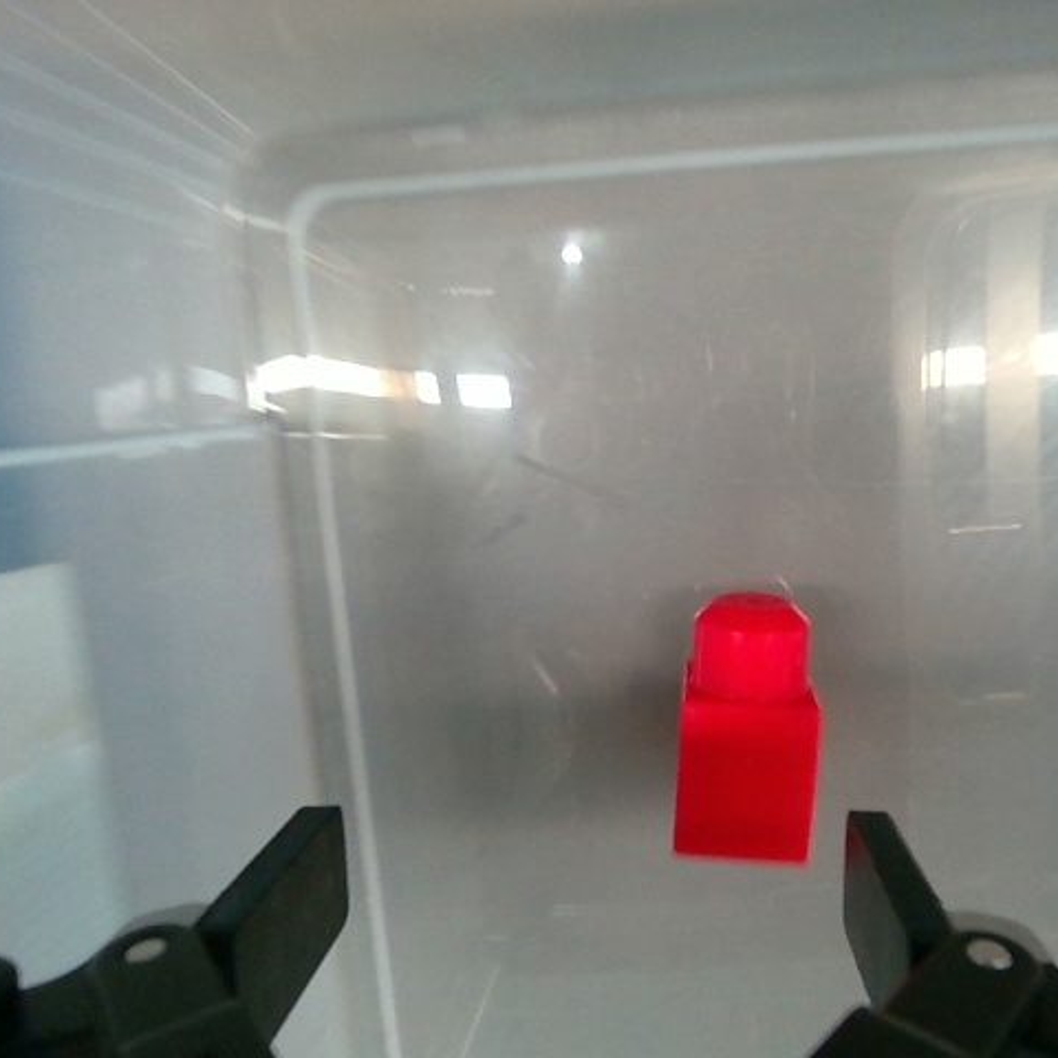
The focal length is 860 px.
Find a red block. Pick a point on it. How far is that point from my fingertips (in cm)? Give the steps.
Where the fingertips would meet: pixel (594, 861), depth ≈ 16.4 cm
Red block: pixel (752, 717), depth ≈ 18.3 cm
Forward = object depth - fingertip depth = 18.3 - 16.4 = 1.9 cm
Right of the fingertips ≈ 3.3 cm
Down from the fingertips ≈ -2.4 cm
Straight-line distance = sqrt(forward^2 + right^2 + down^2) = sqrt(1.9^2 + 3.3^2 + (-2.4)^2) = 4.5 cm
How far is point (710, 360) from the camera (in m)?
0.21
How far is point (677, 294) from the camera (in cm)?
21.1
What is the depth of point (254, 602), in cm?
23.3
